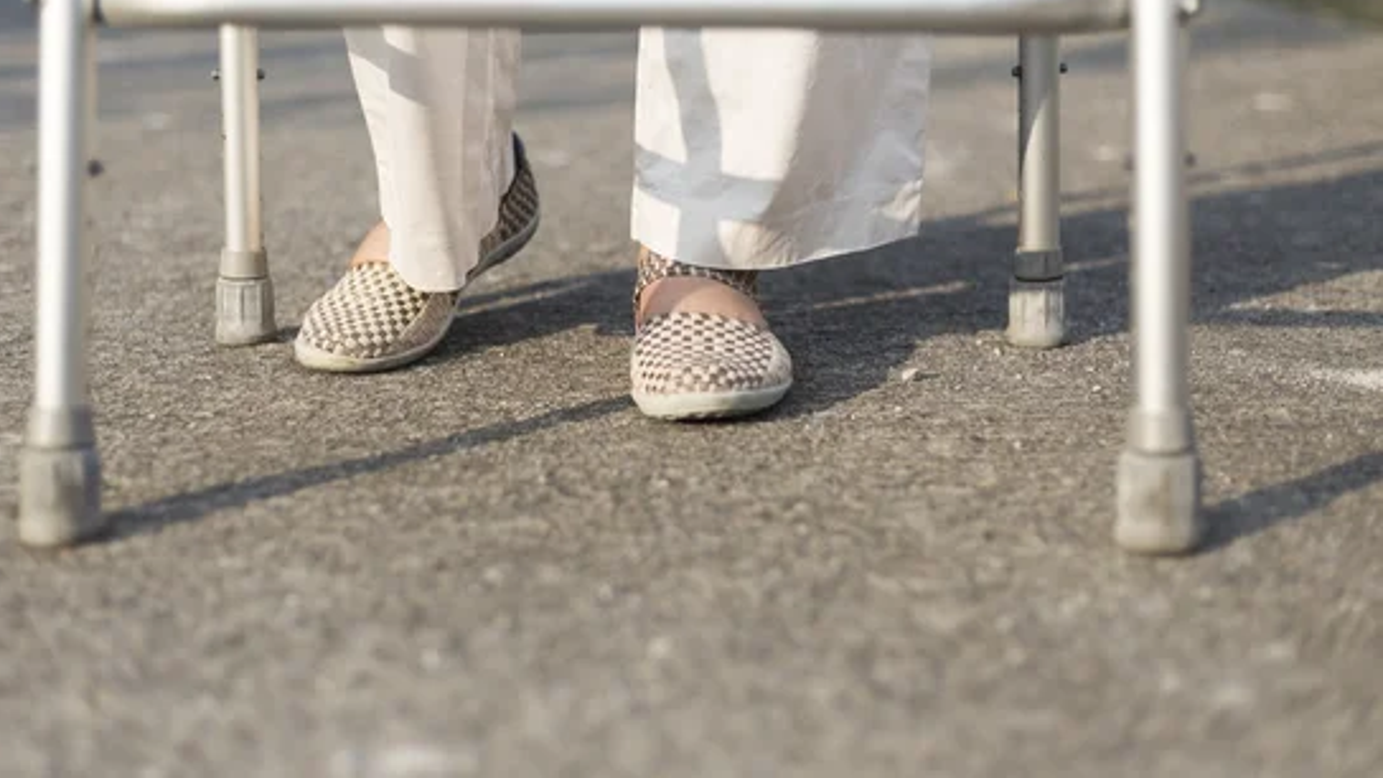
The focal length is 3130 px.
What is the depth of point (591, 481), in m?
1.615
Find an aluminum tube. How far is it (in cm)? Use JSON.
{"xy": [606, 3], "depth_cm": 143.7}
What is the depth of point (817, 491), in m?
1.593
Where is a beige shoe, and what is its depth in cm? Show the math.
Position in the image: (402, 308)
Opposite edges: (308, 367), (540, 202)
Apparent size = √((540 − 308)² + (367 − 202)²) = 285 px
True size ≈ 16.8 cm
Depth = focal length × true size / apparent size = 3130 × 16.8 / 285 = 184.5 cm
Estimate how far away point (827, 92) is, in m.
1.756
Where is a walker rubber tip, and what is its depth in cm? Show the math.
Position in the image: (1160, 502)
Opposite edges: (1160, 456), (1160, 552)
Apparent size = 552 − 456 = 96 px
True size ≈ 4.6 cm
Depth = focal length × true size / apparent size = 3130 × 4.6 / 96 = 150.0 cm
